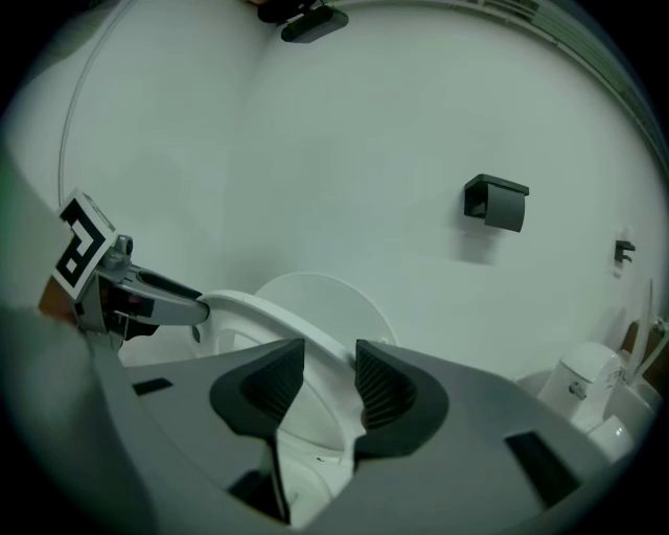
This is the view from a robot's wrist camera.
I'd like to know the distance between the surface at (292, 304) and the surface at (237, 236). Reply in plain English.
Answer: Straight-line distance, the surface at (292, 304) to the surface at (237, 236): 58.9 cm.
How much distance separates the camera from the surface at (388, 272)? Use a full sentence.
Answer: The distance from the camera to the surface at (388, 272) is 48.7 cm.
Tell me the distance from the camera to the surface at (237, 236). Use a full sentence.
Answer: Judging by eye, the surface at (237, 236) is 67.6 cm from the camera.
